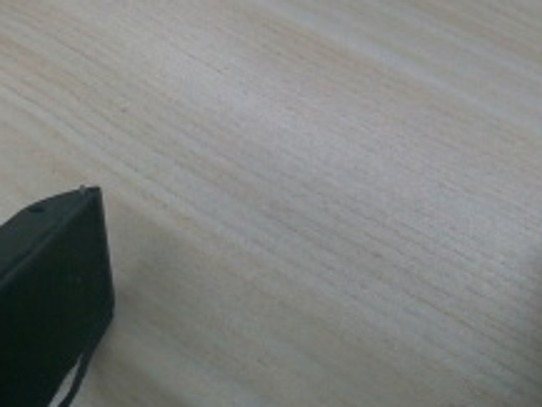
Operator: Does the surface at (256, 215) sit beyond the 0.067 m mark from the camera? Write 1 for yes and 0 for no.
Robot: 1
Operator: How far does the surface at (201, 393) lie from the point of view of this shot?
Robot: roughly 9.4 cm
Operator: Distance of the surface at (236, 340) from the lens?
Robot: roughly 9.8 cm
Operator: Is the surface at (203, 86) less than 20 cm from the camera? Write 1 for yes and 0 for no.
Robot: 1
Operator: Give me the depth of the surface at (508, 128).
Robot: roughly 11.3 cm
